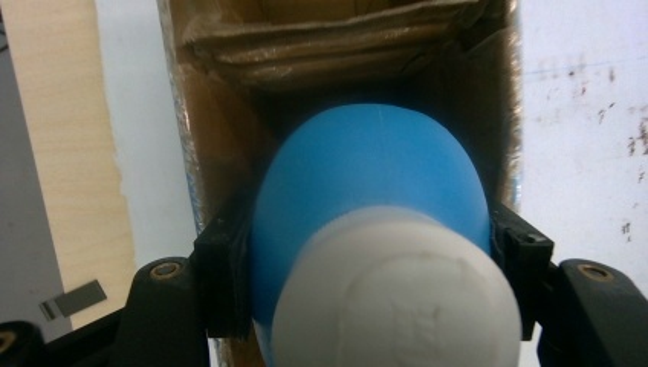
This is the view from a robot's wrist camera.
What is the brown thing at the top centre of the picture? It is an open cardboard box.
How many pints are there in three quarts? There are six pints in three quarts.
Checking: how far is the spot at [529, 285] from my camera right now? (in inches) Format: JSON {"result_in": 2.9}
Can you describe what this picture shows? A black gripper holds a blue bottle with a white cap over an open cardboard box on a light-coloured surface.
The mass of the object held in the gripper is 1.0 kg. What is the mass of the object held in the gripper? The object held in the gripper has a mass of 1.0 kg.
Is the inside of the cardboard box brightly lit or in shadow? The inside of the box is mostly in shadow.
